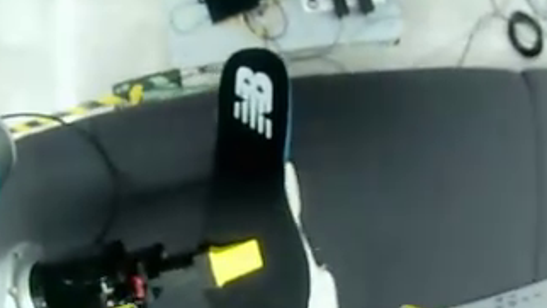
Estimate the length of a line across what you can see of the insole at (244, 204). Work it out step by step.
True span ≈ 6.3 cm
Opposite edges: (205, 207), (287, 202)
Span in the image = sqrt((287 - 205)^2 + (207 - 202)^2) = 82 px
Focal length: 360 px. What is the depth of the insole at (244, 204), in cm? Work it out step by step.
Depth = focal length * true span / span in the image = 360 * 6.3 / 82 = 27.7 cm
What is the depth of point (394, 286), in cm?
50.0
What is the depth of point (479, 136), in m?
0.468
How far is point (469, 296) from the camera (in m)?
0.492
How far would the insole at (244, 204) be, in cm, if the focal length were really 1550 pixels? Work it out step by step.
Depth = focal length * true span / span in the image = 1550 * 6.3 / 82 = 119.1 cm
